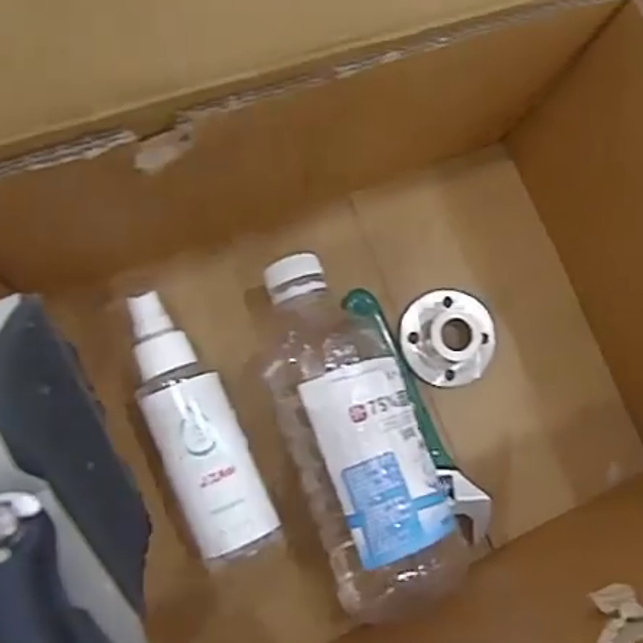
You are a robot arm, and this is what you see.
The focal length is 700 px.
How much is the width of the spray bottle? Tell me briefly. Maybe 1.6 inches.
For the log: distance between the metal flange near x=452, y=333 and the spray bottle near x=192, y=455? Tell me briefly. That's roughly 6.2 inches.
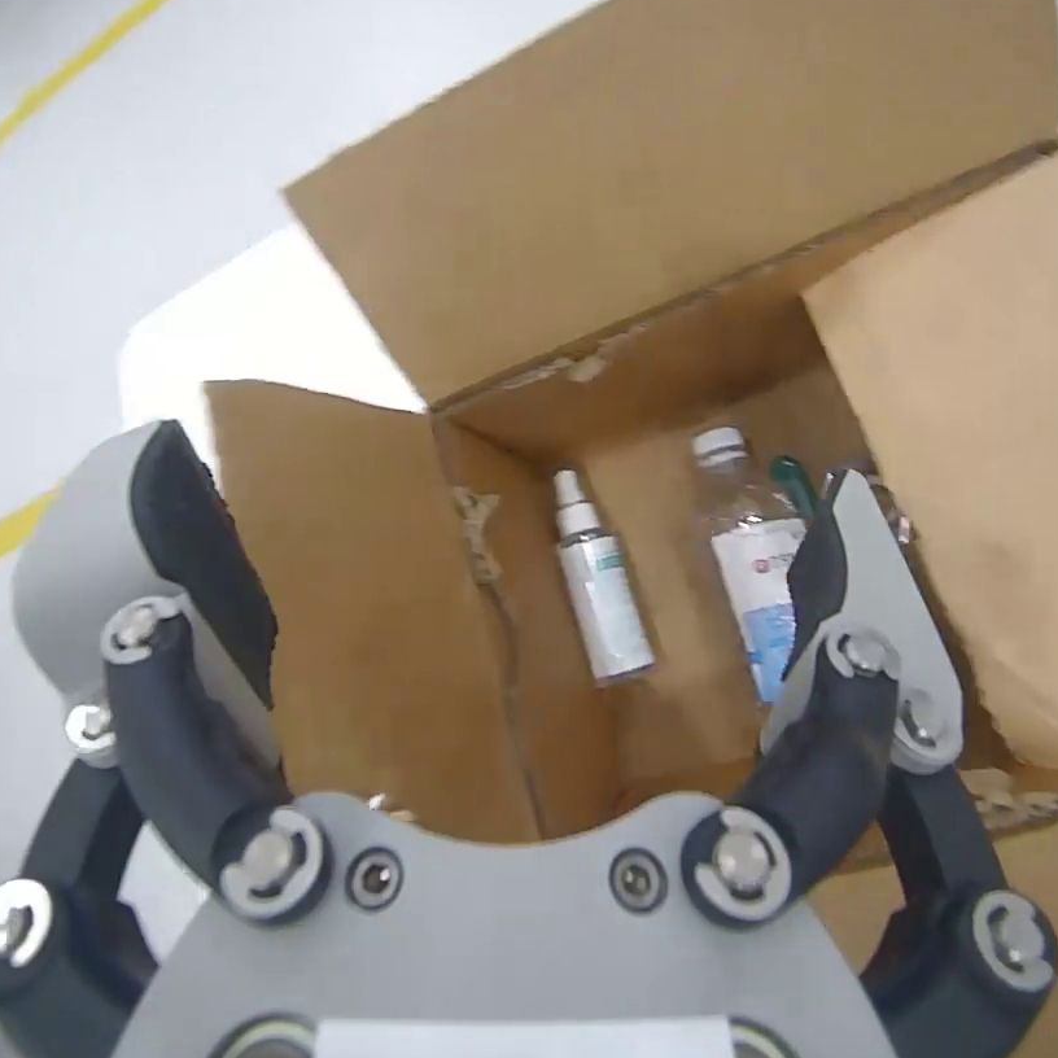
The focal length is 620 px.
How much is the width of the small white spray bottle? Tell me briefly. Maybe 1.6 inches.
